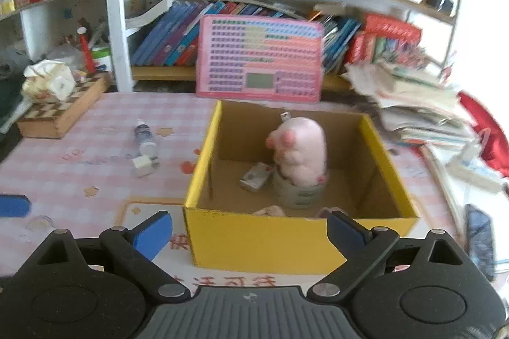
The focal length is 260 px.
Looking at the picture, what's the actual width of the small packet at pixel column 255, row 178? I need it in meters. My estimate is 0.037 m.
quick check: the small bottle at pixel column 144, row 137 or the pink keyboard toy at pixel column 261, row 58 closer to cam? The small bottle is closer.
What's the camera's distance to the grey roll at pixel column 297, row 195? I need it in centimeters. 37.5 cm.
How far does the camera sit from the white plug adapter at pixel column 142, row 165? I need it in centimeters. Depth: 41.3 cm.
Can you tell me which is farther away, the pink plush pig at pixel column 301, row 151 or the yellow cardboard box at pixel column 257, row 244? It would be the pink plush pig.
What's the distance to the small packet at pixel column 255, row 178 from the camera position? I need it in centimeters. I'd estimate 42.1 cm.
